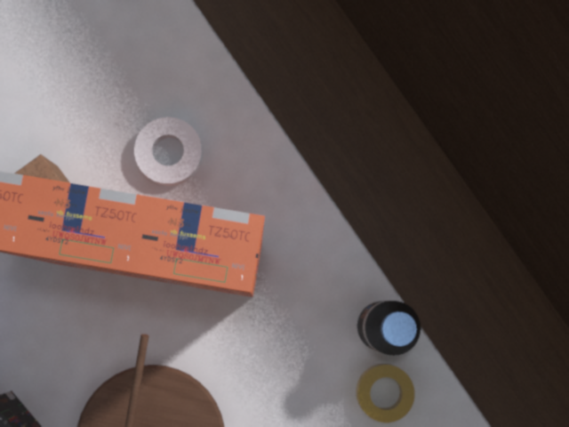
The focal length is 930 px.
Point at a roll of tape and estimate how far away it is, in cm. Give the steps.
Position in the image: (162, 132)
Endpoints: (134, 151), (202, 151)
Size in pixels = 202 - 134 = 68 px
Physical size ~ 6.8 cm
Distance = focal length * physical size / size in pixels = 930 * 6.8 / 68 = 93.0 cm
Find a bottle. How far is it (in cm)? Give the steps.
Position in the image: (388, 327)
Endpoints: (388, 301), (388, 354)
Size in pixels = 354 - 301 = 53 px
Physical size ~ 4.9 cm
Distance = focal length * physical size / size in pixels = 930 * 4.9 / 53 = 86.0 cm
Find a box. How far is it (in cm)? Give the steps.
Position in the image: (130, 234)
Endpoints: (120, 274), (133, 194)
Size in pixels = sqrt((133 - 120)**2 + (274 - 194)**2) = 81 px
Physical size ~ 5.7 cm
Distance = focal length * physical size / size in pixels = 930 * 5.7 / 81 = 65.4 cm
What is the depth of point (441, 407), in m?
0.942
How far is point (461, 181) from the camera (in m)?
1.780
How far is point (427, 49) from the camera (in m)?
1.506
